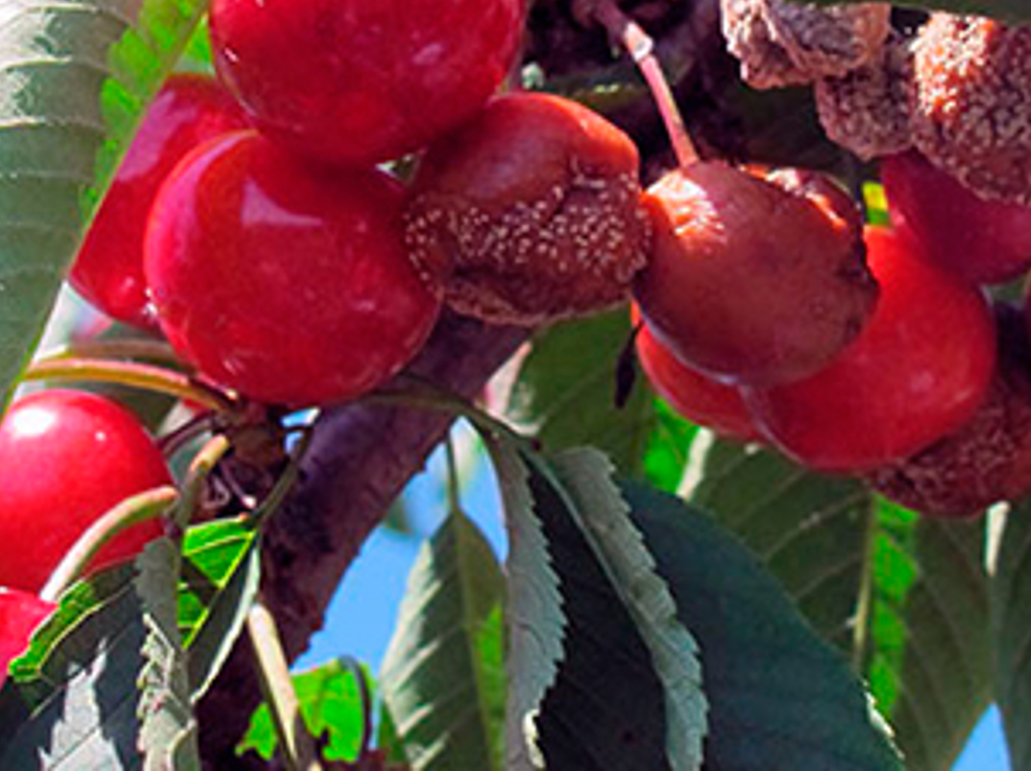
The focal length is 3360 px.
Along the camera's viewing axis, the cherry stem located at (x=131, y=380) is 280 millimetres out.
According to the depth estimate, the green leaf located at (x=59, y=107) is 254 millimetres from the camera.
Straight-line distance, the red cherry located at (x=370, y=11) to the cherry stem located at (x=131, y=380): 45 millimetres.
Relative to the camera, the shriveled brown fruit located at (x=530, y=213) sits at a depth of 251 millimetres.
